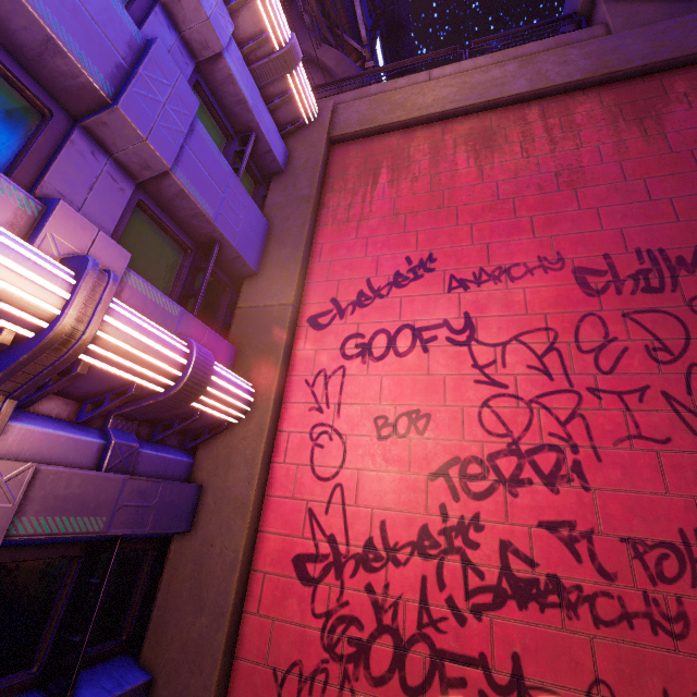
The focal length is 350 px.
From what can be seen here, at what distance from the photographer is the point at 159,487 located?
4.71 meters

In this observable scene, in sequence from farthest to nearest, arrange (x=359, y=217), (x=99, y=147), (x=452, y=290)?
(x=359, y=217) → (x=452, y=290) → (x=99, y=147)

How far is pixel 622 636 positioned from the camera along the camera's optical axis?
3680 mm

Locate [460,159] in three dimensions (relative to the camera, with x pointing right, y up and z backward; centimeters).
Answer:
(233, 395, -729)

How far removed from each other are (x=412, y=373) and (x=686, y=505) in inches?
140

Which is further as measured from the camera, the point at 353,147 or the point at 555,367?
the point at 353,147

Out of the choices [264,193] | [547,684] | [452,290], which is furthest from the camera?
[264,193]

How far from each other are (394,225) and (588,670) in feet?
22.8

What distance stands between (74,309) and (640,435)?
6.43 metres

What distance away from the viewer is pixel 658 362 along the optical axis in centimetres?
466

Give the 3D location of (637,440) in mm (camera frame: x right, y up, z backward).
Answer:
(3617, -1151, -4359)

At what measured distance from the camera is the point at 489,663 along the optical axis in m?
3.89

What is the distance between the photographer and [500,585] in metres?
4.15

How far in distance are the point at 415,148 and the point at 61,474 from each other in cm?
845

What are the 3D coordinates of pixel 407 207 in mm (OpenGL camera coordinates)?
(1217, 2893, -7148)

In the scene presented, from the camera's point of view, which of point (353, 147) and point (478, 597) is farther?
point (353, 147)

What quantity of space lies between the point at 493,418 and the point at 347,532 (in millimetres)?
2606

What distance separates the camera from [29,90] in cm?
389

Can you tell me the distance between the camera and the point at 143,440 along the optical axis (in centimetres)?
500

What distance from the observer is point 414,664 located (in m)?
4.07

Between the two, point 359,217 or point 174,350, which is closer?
point 174,350

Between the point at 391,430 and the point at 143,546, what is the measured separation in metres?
3.99

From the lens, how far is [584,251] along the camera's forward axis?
5629 mm
